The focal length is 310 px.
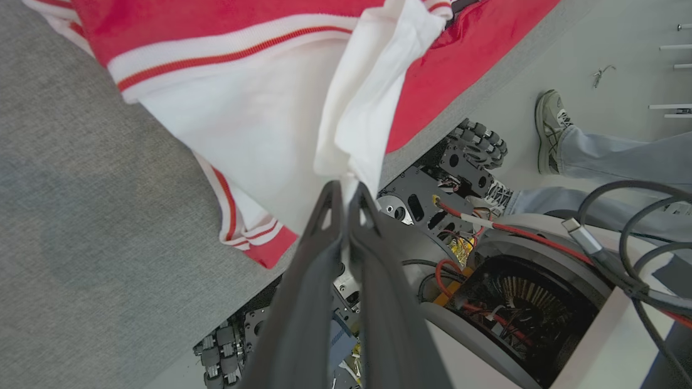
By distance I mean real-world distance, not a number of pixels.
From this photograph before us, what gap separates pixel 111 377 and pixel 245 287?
9.1cm

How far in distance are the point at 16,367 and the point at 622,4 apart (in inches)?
74.52

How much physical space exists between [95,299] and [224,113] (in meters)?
0.126

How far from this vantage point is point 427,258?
41.0 cm

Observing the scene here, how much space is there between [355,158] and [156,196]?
0.116 m

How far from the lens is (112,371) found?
18.0 cm

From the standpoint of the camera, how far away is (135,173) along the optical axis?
15.2 cm

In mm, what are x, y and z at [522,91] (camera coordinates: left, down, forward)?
(-550, -321, 945)

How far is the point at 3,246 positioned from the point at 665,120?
2621 millimetres

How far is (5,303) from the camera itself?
0.139 metres

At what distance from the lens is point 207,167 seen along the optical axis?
159 millimetres

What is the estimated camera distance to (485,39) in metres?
0.253

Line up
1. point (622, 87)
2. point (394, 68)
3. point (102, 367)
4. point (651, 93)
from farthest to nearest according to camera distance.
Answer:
point (651, 93) > point (622, 87) > point (102, 367) > point (394, 68)

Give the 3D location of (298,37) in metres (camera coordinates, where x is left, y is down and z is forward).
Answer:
(0.026, -0.085, 0.161)

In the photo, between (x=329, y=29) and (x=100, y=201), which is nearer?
(x=100, y=201)

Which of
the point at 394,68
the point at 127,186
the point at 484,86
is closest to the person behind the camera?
the point at 394,68

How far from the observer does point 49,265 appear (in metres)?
0.145

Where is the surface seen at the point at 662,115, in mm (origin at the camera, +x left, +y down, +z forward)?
(-1795, -444, 1697)

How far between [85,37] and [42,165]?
2.41 inches

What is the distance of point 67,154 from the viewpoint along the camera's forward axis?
5.28 inches

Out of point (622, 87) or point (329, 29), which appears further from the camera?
point (622, 87)

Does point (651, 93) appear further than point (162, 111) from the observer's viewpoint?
Yes

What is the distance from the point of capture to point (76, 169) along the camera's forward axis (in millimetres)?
138
